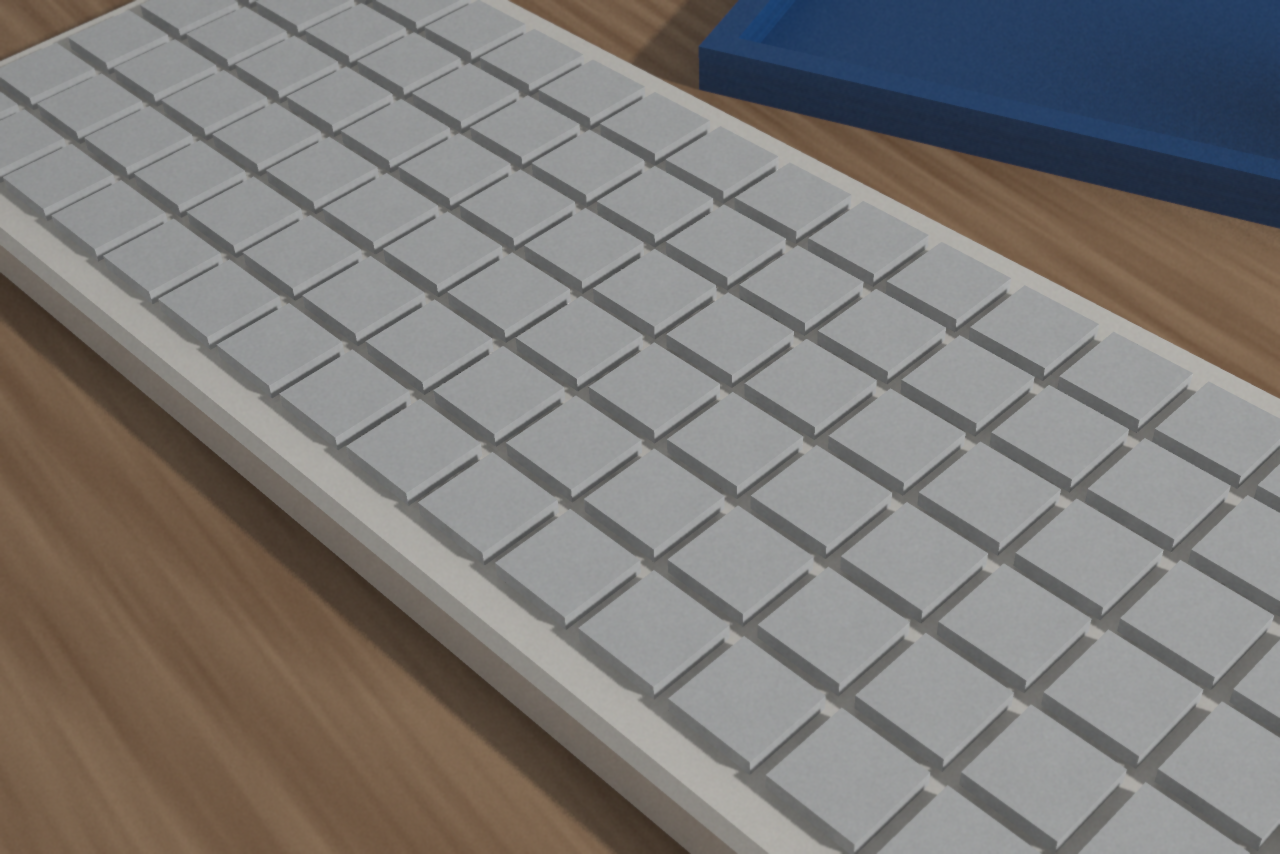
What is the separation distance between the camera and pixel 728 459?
28.4 cm

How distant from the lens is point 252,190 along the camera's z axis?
344 millimetres

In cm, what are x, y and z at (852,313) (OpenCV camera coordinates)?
(3.8, -2.0, 31.0)

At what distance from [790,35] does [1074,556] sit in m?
0.181

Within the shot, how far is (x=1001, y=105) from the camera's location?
0.366 meters

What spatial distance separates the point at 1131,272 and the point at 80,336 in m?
0.206

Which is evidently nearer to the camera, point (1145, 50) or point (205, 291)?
point (205, 291)

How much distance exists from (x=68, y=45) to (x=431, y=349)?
0.479 feet

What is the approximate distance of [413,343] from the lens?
0.309 m

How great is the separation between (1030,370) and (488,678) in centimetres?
10.8

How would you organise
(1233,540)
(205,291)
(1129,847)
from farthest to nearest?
(205,291)
(1233,540)
(1129,847)

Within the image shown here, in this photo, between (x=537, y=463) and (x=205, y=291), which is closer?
(x=537, y=463)

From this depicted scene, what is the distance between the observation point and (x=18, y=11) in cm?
43.3

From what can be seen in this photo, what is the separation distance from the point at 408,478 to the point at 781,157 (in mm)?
114

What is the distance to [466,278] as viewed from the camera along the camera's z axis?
32.6cm

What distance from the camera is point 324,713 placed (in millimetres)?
271

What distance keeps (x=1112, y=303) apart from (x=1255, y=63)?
0.301ft

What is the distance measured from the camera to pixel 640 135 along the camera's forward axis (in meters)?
0.353

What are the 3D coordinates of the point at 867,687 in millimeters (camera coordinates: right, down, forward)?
(33, 38, 250)

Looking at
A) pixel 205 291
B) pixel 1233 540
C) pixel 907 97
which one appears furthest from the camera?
pixel 907 97

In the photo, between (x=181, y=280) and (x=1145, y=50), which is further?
(x=1145, y=50)

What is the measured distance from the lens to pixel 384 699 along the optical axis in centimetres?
27.3

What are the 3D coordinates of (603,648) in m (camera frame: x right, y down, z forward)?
(-0.005, 0.033, 0.257)
